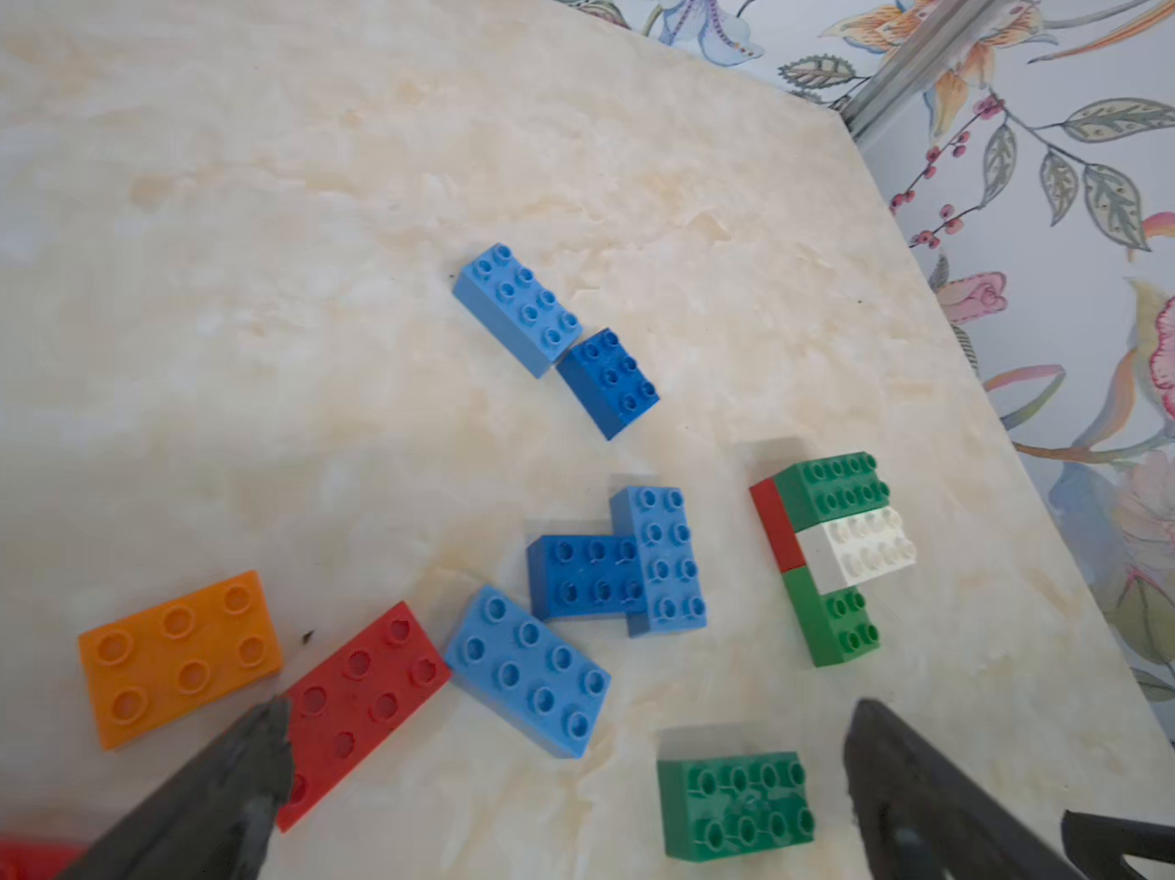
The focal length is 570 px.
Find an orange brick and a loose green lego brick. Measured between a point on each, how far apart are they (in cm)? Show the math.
Orange brick: at (180, 657), depth ≈ 17.0 cm
Loose green lego brick: at (738, 806), depth ≈ 22.6 cm
Offset in the image plane ≈ 19.8 cm
Depth offset = 22.6 − 17.0 = 5.6 cm
Straight-line distance = √(offset in the image plane² + depth offset²) = √(19.8² + 5.6²) = 20.6 cm
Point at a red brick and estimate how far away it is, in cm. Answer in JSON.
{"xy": [362, 711], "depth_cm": 18.4}
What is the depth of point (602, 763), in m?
0.23
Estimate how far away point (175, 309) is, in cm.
23.2
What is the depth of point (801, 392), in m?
0.40
